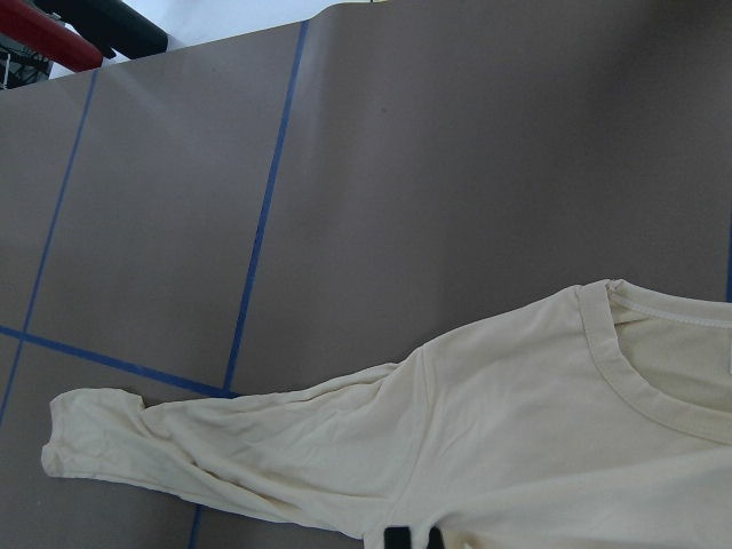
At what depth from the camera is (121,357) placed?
1.987 feet

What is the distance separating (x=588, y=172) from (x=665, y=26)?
11.4 cm

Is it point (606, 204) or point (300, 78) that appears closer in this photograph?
point (606, 204)

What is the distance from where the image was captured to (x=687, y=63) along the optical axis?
359 mm

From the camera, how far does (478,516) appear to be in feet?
1.194

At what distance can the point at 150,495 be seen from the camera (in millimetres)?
537

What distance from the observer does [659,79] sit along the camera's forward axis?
0.366 meters

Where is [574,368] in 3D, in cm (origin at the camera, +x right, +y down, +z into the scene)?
(13.8, 6.4, 35.2)

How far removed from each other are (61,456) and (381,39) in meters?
0.576

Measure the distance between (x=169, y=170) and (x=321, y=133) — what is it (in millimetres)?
224

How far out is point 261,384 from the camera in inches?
19.43

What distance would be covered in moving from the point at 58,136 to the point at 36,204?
4.22 inches

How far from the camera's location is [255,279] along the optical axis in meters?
0.525

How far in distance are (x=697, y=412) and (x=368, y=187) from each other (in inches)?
11.82

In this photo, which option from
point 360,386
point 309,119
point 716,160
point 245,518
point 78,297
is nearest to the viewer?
point 716,160

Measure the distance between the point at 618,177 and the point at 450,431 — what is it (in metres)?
0.216

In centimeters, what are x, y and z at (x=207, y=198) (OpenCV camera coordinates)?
(-17.7, -8.3, 58.7)

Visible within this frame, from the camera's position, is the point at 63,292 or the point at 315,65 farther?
the point at 63,292

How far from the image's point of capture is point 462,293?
41.1cm

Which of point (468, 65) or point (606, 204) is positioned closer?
point (606, 204)

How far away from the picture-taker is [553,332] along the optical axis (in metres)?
0.364

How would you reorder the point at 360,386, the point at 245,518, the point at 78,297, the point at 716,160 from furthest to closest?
the point at 78,297 → the point at 245,518 → the point at 360,386 → the point at 716,160

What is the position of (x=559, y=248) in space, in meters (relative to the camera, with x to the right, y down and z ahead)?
(0.138, -0.017, 0.379)
